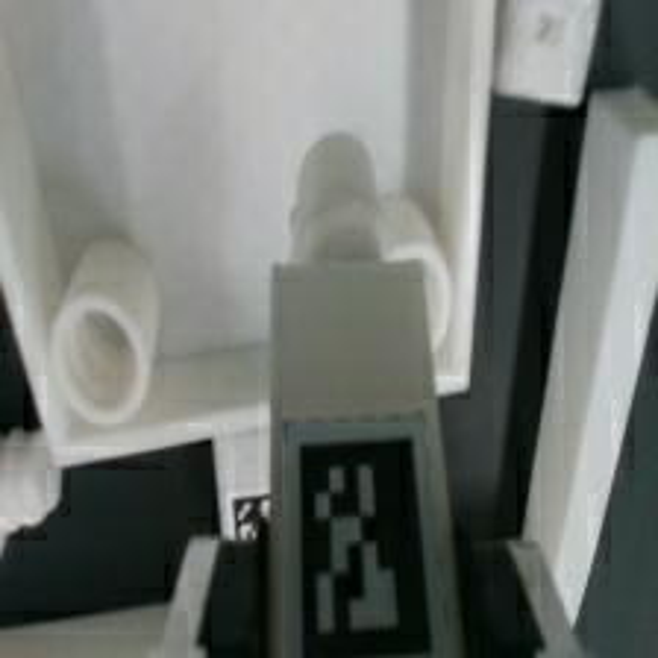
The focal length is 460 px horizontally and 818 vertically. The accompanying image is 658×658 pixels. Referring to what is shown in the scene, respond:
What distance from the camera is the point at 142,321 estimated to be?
0.18m

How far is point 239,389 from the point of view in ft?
0.65

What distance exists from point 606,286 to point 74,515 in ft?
0.79

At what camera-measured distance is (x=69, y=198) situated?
0.585 ft

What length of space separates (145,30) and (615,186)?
177 millimetres

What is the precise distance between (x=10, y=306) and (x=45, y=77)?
4.9 centimetres

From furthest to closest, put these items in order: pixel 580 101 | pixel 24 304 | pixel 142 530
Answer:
1. pixel 142 530
2. pixel 580 101
3. pixel 24 304

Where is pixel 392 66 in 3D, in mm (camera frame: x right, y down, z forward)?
(23, -56, 180)

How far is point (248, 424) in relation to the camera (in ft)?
0.64

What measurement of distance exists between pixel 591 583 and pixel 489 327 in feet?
0.44

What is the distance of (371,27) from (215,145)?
0.07m

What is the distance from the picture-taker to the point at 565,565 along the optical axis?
227 millimetres

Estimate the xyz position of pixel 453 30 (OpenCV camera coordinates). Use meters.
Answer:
(0.046, -0.063, 0.177)

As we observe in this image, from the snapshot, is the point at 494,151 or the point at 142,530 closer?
the point at 494,151

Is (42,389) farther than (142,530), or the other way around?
(142,530)

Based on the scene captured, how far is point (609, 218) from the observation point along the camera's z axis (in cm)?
18.1

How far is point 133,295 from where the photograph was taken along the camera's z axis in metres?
0.18

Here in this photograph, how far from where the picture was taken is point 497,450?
24.2cm

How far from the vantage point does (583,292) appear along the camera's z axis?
7.75 inches

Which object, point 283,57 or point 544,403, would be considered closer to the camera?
point 283,57

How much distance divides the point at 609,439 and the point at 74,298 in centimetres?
22.5

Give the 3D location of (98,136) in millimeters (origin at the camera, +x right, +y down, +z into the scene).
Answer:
(-87, -39, 173)

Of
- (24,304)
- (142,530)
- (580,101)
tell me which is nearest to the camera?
(24,304)
